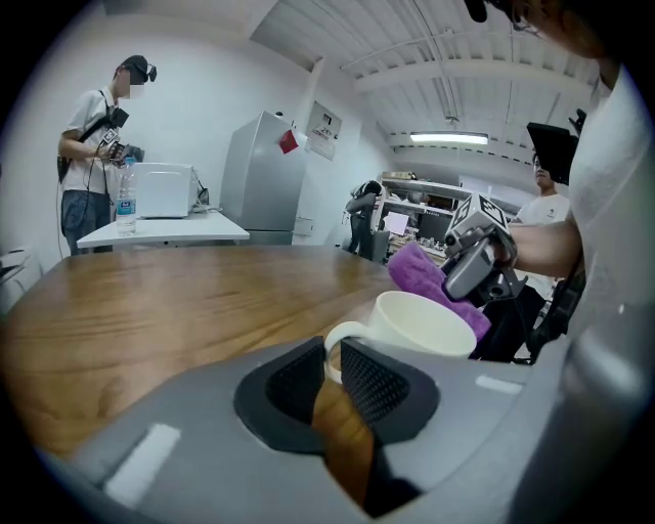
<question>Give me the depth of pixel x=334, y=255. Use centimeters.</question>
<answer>About 64 centimeters</answer>
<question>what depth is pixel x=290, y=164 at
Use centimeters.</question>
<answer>About 117 centimeters</answer>
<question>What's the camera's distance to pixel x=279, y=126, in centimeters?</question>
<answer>About 95 centimeters</answer>
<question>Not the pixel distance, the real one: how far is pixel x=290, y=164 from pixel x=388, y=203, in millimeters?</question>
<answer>About 2595 millimeters</answer>
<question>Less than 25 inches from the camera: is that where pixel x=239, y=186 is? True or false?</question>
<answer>False</answer>
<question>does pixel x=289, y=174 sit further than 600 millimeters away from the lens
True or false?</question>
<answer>True</answer>
